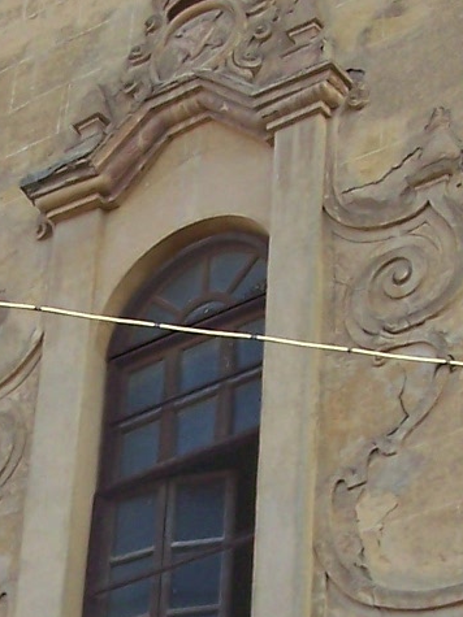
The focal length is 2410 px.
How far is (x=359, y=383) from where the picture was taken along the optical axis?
1203 centimetres

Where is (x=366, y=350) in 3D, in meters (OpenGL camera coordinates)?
(0.68, -0.21, -12.12)

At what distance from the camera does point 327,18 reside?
13.7m

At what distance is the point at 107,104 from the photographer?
14376 mm

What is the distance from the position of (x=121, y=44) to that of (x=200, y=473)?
327 centimetres

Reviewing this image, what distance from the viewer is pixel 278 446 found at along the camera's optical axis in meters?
12.0

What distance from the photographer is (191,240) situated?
44.5 feet

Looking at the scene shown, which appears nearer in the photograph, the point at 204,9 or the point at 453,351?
the point at 453,351

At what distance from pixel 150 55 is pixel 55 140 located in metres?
0.81

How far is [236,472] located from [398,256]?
4.58 ft

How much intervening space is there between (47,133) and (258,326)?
2.51 m

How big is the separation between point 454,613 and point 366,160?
292 cm

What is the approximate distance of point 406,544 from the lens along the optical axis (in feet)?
37.2

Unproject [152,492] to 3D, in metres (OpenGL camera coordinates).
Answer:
(-0.42, -0.98, -12.80)

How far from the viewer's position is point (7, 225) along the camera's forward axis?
14.5m

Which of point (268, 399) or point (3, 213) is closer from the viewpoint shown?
point (268, 399)

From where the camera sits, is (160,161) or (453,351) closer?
(453,351)

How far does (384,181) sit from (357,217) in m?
0.25

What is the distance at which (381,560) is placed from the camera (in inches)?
448

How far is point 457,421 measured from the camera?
454 inches

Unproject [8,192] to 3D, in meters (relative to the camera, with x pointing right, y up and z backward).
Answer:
(-1.36, 0.70, -14.67)
